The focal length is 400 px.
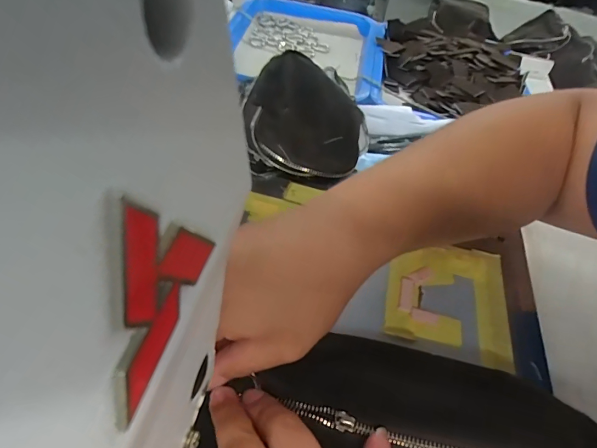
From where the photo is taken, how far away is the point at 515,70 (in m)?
0.585

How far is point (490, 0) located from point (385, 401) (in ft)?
6.743

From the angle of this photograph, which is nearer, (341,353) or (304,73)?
(341,353)

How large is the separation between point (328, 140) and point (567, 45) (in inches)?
22.36

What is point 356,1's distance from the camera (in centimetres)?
242.7

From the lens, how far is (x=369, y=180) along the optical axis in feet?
0.828

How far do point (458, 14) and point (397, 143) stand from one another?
418mm

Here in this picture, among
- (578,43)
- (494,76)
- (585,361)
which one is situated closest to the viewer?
(585,361)

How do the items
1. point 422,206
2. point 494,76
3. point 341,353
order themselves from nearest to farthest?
point 422,206 → point 341,353 → point 494,76

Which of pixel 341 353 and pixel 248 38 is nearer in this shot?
pixel 341 353

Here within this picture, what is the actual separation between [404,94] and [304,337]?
45.0 centimetres

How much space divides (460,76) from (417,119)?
152 mm

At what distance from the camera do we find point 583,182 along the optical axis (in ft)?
0.977

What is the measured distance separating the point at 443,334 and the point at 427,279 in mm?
49

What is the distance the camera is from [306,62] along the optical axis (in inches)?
16.68

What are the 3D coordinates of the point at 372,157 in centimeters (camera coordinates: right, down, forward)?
(8.1, -7.2, 43.7)

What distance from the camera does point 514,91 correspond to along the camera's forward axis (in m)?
0.540

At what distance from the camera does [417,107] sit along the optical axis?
497 millimetres

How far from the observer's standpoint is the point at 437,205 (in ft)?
0.832

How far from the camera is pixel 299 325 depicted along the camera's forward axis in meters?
0.210

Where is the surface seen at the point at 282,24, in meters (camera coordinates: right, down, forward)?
(-0.026, -0.331, 0.666)

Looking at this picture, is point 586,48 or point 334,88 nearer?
point 334,88

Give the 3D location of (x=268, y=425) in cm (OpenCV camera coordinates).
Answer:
(-1.6, 10.6, 21.1)
